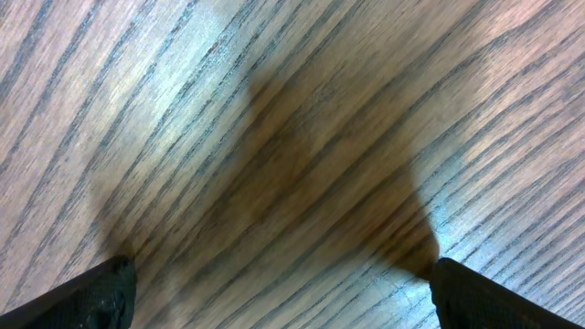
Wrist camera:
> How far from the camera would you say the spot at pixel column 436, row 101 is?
82 mm
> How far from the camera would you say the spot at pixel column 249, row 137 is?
84 mm
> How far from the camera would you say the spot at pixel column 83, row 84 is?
80 mm
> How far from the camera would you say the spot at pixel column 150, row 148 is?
85 mm
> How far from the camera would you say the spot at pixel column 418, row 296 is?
100 mm
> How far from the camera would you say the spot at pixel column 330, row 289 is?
98 mm
